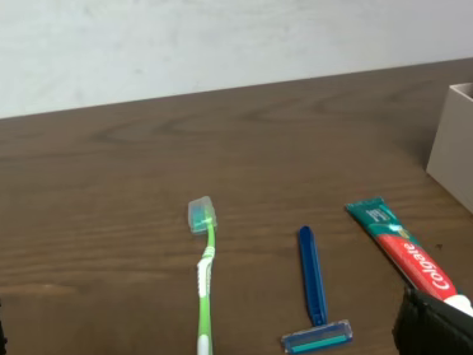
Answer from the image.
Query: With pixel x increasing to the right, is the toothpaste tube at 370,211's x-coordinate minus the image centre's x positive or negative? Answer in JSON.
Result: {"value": "positive"}
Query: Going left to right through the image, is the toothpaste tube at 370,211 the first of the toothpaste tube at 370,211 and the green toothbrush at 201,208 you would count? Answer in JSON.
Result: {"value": "no"}
